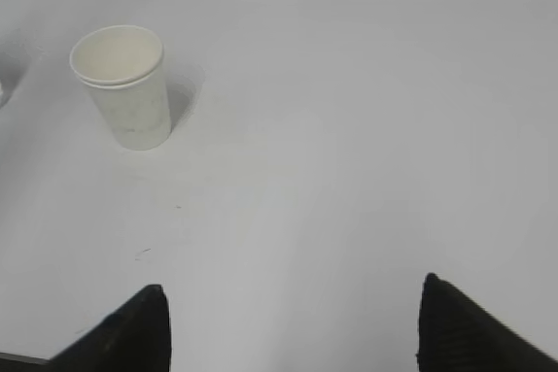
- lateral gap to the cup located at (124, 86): Left by 12.8 cm
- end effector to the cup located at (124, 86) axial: 28.6 cm
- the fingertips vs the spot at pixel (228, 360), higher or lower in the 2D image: Higher
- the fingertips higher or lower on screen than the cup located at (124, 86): Lower
